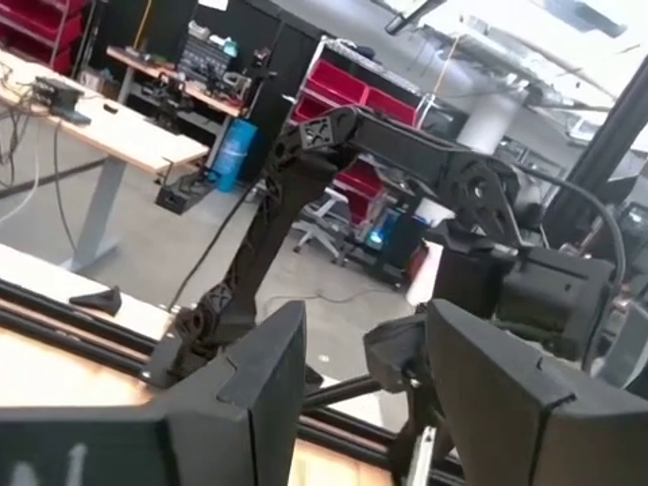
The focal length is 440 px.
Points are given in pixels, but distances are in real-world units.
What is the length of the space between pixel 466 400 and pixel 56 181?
339.2cm

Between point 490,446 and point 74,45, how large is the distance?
535.8cm

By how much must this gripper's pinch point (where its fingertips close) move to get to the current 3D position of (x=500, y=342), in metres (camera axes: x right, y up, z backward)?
(0.021, 0.002, 0.030)

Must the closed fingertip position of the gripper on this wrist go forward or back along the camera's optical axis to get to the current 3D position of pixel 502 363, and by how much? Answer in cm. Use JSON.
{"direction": "back", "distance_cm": 3.8}

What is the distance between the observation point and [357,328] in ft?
10.528

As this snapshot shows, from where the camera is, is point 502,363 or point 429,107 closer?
point 502,363

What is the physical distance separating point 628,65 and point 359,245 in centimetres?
320.6

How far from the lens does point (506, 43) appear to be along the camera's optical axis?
489.7cm

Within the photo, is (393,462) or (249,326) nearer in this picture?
(249,326)

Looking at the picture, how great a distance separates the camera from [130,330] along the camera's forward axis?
69.8 cm

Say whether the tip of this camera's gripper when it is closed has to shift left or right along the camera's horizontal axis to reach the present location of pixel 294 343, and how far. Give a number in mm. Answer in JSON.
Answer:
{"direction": "left", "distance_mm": 17}

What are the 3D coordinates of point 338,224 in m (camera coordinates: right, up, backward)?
(0.136, 0.171, -4.154)

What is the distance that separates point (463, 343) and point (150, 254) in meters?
2.915

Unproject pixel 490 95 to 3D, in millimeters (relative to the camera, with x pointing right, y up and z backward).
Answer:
(1923, 1703, -5001)

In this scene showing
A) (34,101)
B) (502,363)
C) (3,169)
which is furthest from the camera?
(3,169)

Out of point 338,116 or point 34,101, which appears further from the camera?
point 34,101

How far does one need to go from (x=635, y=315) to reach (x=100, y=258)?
3.191 meters

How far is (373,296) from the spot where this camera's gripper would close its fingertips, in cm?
387.9

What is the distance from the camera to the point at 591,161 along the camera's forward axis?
54.3cm

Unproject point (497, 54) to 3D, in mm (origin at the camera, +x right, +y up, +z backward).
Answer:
(1979, 2146, -4940)

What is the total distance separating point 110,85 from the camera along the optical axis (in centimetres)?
446.1

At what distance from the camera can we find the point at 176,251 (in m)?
2.946

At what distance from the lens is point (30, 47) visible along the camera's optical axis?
4131mm

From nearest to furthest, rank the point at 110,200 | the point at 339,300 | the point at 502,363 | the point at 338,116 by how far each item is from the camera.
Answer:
the point at 502,363 → the point at 338,116 → the point at 110,200 → the point at 339,300

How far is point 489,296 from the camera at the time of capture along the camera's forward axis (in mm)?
357

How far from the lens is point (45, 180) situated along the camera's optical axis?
288.3cm

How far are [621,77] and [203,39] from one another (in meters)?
4.323
